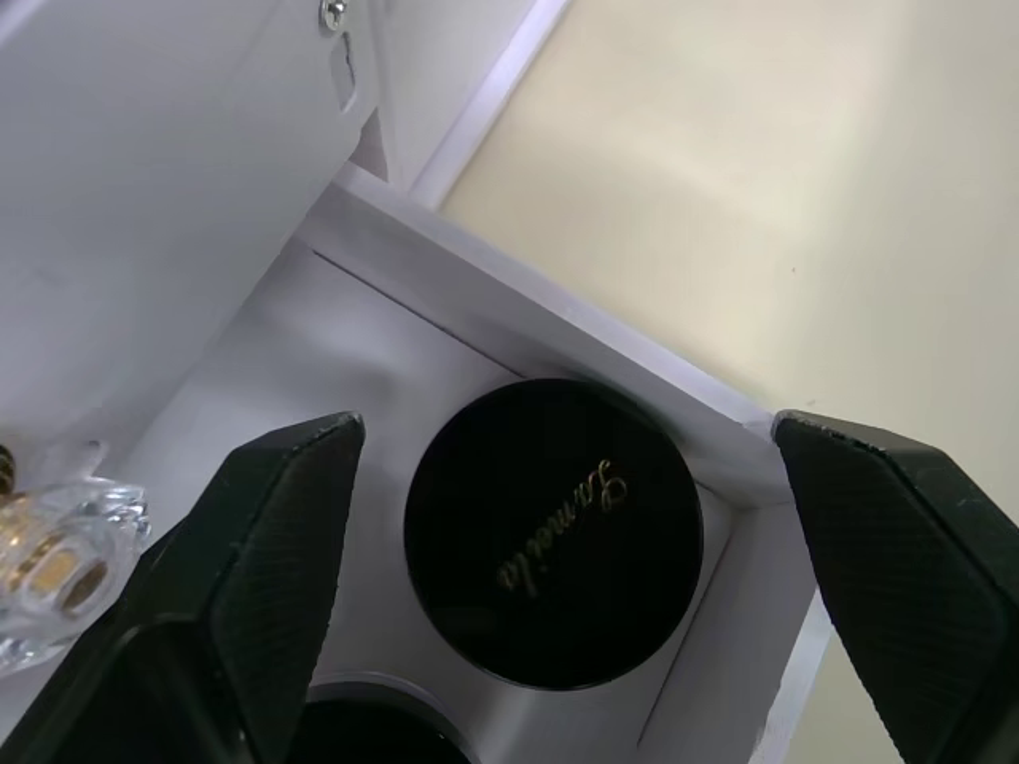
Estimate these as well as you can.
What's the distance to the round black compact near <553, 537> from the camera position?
10.6cm
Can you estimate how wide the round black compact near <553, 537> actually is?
5.0cm
